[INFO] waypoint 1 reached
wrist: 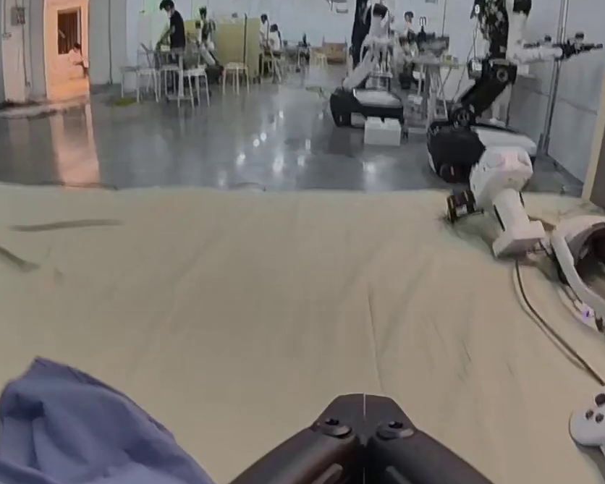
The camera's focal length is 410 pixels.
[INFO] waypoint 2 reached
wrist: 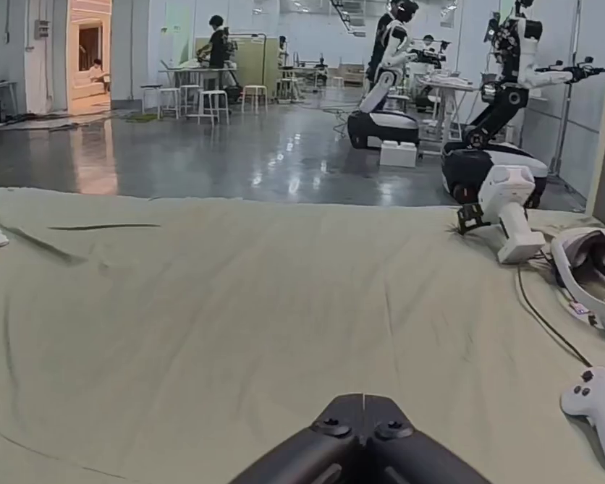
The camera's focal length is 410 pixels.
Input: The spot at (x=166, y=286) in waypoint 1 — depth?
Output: Roughly 0.57 m.
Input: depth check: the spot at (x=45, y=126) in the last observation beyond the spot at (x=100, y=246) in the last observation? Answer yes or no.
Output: yes
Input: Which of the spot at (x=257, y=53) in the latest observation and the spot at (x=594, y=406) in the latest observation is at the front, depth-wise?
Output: Closer: the spot at (x=594, y=406) in the latest observation
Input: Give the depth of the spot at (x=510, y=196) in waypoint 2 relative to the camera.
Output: About 0.73 m.
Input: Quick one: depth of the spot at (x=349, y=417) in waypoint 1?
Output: Its depth is about 0.10 m.
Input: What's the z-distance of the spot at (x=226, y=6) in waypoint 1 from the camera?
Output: I'd say 6.24 m.
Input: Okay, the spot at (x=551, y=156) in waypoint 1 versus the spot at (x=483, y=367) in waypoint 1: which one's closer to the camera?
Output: Looks like the spot at (x=483, y=367) in waypoint 1.
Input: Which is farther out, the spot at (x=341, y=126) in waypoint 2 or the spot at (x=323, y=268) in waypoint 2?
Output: Farther: the spot at (x=341, y=126) in waypoint 2
